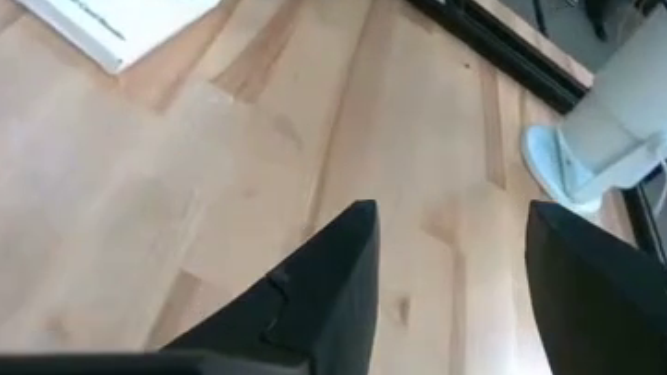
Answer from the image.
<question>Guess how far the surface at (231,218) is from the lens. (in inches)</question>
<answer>The depth is 13.1 inches.</answer>
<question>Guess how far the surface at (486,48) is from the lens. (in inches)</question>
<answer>The depth is 25.0 inches.</answer>
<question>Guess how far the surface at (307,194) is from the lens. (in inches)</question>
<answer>The depth is 14.7 inches.</answer>
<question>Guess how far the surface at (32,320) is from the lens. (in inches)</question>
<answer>The depth is 9.9 inches.</answer>
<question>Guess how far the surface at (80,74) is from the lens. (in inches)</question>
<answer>The depth is 13.0 inches.</answer>
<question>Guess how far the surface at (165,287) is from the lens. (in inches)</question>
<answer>The depth is 11.4 inches.</answer>
